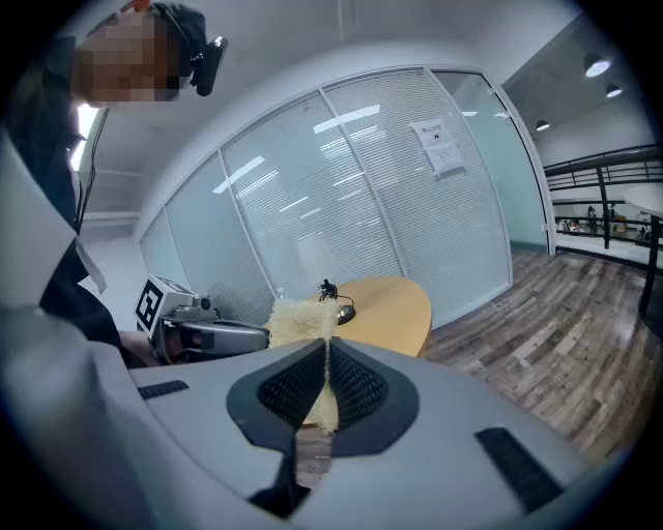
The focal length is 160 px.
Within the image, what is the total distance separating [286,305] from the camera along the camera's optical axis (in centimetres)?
12.5

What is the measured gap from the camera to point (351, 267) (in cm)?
123.5

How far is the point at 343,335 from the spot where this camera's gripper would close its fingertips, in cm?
49.5

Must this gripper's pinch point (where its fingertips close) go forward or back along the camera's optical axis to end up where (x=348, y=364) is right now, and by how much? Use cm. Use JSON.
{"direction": "back", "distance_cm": 2.5}

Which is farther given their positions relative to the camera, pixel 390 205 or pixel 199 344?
pixel 390 205

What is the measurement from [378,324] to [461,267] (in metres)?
1.102

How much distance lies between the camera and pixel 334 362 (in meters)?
0.097

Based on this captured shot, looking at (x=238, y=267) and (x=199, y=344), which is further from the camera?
(x=238, y=267)

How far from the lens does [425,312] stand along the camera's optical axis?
1.520ft

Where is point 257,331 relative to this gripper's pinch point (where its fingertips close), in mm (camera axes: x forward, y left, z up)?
(47, 73, -21)

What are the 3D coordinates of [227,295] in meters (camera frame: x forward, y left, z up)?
(1.448, 1.083, -0.329)

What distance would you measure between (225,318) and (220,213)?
112.3 cm

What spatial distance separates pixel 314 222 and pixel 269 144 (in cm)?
83.1

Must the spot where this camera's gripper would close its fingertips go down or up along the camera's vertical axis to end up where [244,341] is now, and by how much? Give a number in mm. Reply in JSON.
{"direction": "down", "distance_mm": 30}

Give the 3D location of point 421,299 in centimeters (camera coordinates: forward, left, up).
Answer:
(54.2, -34.5, -13.6)

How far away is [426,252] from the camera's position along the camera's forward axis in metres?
1.117

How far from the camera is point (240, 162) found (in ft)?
3.884

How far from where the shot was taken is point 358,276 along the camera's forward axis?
4.061 ft

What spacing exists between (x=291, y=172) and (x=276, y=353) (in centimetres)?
137.8

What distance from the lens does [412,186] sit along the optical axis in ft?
3.423

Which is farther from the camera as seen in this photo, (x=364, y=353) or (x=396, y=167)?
(x=396, y=167)

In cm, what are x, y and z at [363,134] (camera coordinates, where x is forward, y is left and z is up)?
(101.7, -25.6, 103.6)

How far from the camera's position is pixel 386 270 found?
1.194 metres

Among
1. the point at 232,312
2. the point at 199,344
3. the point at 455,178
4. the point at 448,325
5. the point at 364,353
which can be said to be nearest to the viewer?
the point at 364,353

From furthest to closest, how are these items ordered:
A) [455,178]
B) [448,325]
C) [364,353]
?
[448,325]
[455,178]
[364,353]

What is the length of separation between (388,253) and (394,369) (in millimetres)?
1190

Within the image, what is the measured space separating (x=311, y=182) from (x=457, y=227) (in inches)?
48.46
